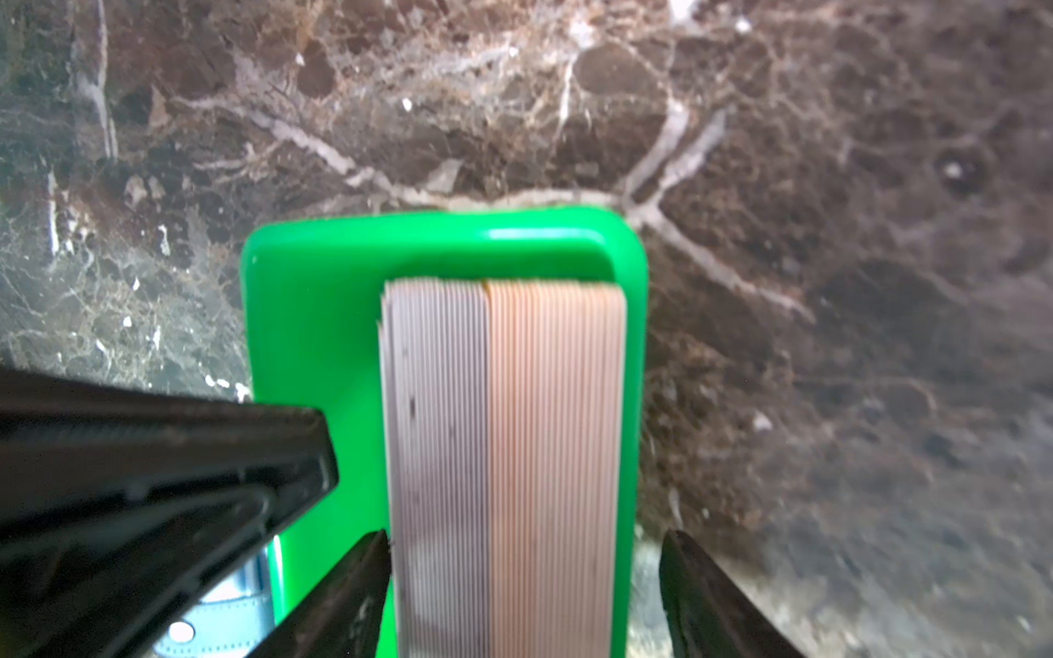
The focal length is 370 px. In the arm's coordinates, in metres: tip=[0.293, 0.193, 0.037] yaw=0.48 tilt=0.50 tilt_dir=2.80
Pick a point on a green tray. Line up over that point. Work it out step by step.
Green tray: at (290, 261)
Where the gripper would land: (519, 552)
Offset right in the picture ≈ -0.053 m
Offset up in the picture ≈ 0.069 m
Picture right, in the arm's axes = (cos(yaw), sin(yaw)) = (cos(0.48), sin(0.48)) = (0.887, 0.462)
Picture up, in the arm's axes = (-sin(yaw), cos(yaw)) = (-0.462, 0.887)
Move = offset right × picture right + offset up × picture up = -0.053 × (0.887, 0.462) + 0.069 × (-0.462, 0.887) = (-0.079, 0.037) m
Goal = tip + move = (0.293, 0.193) + (-0.079, 0.037) = (0.214, 0.230) m
Distance to move = √((-0.079)² + 0.037²) = 0.087 m
Already lined up (within 0.02 m)? 0.087 ≥ 0.02, so no
